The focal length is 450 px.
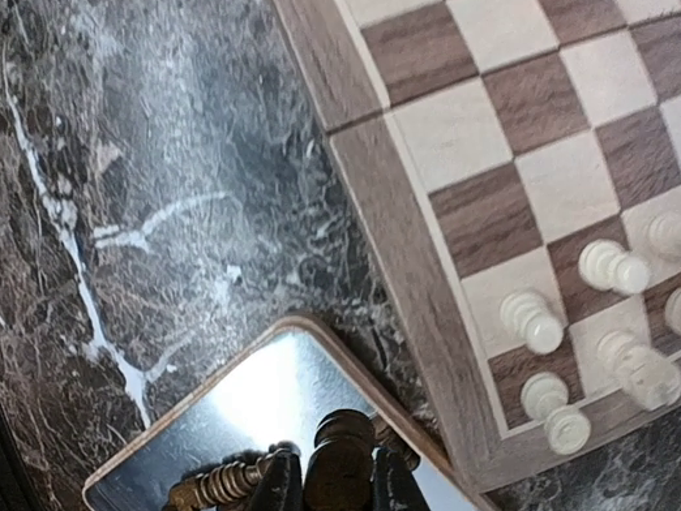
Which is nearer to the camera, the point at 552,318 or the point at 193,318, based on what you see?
the point at 552,318

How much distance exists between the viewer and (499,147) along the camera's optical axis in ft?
0.436

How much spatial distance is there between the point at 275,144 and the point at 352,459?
0.120 meters

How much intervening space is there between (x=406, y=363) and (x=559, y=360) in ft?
0.195

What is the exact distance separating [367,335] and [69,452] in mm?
182

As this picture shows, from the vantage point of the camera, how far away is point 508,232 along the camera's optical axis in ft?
0.447

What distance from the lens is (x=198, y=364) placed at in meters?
0.183

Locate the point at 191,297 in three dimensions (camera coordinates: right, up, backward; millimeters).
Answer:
(-62, -18, -179)

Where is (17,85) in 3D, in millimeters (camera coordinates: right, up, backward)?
(-168, 87, -178)

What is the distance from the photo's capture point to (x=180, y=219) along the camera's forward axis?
17.6 cm

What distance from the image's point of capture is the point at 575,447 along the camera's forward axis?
0.366 feet

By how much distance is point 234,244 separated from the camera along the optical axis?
6.85 inches

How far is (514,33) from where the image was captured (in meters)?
0.127

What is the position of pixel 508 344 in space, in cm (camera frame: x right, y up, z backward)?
(5.6, -3.0, -14.1)

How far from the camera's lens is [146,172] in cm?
17.5

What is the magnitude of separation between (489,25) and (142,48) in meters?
0.143

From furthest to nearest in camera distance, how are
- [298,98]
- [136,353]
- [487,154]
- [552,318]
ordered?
1. [136,353]
2. [298,98]
3. [487,154]
4. [552,318]

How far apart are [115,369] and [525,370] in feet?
0.579

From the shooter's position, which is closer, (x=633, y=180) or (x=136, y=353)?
(x=633, y=180)

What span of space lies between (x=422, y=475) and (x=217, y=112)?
174mm

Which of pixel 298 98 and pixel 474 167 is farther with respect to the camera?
pixel 298 98

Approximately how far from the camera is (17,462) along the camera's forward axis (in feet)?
0.689

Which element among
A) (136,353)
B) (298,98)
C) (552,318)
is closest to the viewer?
(552,318)
